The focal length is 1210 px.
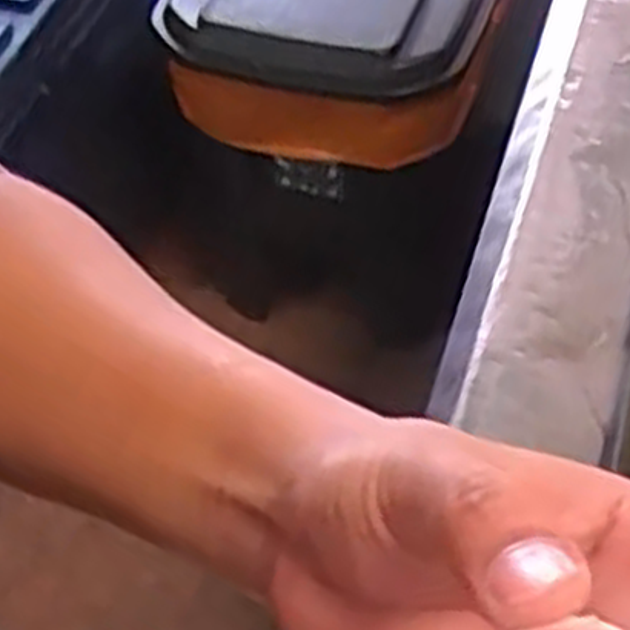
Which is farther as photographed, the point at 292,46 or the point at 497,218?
the point at 292,46

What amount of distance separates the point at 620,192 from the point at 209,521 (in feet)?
1.956

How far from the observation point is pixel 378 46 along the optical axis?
1.307 meters

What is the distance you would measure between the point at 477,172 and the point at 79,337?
42.08 inches

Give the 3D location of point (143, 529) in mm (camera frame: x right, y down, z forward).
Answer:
(-50, 63, 357)

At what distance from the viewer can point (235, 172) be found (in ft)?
4.921

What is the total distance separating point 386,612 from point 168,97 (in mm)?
1275

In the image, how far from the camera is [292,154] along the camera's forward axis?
1.394 meters

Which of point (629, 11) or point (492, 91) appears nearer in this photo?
point (629, 11)

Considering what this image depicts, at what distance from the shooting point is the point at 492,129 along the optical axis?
1415mm

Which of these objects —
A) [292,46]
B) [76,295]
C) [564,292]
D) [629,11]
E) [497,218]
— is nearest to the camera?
[76,295]

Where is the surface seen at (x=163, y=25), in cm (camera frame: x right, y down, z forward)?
(-16.9, -32.4, 136.1)

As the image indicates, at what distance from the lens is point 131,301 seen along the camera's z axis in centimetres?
40.0

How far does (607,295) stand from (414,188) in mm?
685

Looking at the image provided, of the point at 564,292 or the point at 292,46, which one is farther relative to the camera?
the point at 292,46

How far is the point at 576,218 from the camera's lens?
840mm

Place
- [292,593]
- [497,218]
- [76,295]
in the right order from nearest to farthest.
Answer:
[292,593] → [76,295] → [497,218]

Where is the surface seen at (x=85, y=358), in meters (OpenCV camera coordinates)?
(-0.072, 0.014, 0.386)

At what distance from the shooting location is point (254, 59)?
1.334 metres

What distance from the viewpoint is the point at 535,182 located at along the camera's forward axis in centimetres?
87.5

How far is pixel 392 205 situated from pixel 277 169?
14.9cm

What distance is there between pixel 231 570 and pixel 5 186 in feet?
0.579

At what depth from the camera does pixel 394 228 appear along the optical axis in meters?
1.453
